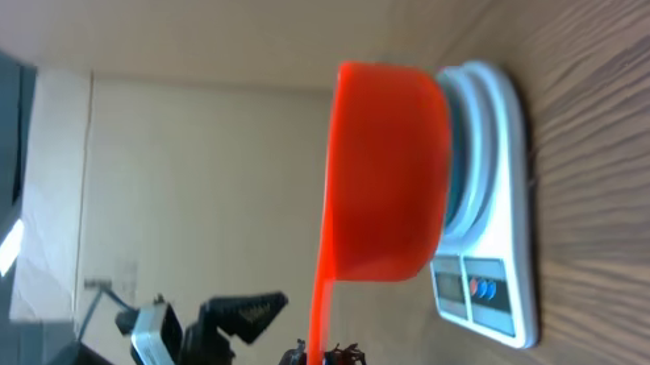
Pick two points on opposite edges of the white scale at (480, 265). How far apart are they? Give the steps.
Actual size ≈ 21.4 cm
Edge pixels: (468, 64), (486, 336)
Apparent size = √((486 - 468)² + (336 - 64)²) = 273 px
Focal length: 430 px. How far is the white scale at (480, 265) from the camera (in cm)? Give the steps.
Distance = focal length × actual size / apparent size = 430 × 21.4 / 273 = 33.7 cm
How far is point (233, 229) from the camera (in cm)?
111.0
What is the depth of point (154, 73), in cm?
103.3
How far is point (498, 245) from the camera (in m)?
0.304
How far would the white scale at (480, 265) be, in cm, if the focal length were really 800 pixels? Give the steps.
Distance = focal length × actual size / apparent size = 800 × 21.4 / 273 = 62.7 cm
